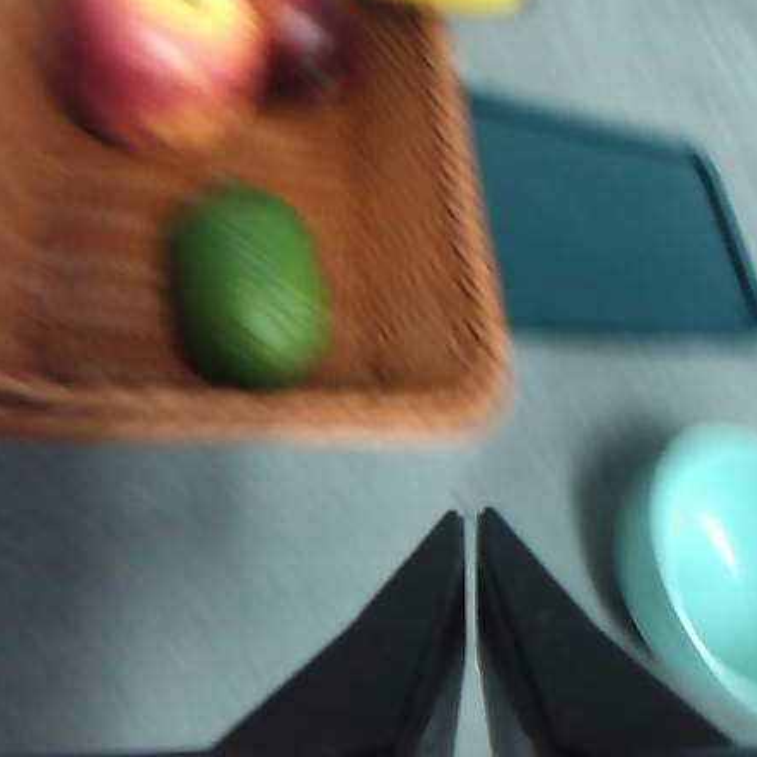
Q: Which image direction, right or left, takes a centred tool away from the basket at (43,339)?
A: right
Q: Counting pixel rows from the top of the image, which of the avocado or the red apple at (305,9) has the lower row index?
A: the red apple
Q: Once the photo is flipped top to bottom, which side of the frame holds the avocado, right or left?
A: left
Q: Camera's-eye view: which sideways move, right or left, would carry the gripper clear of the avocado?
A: right
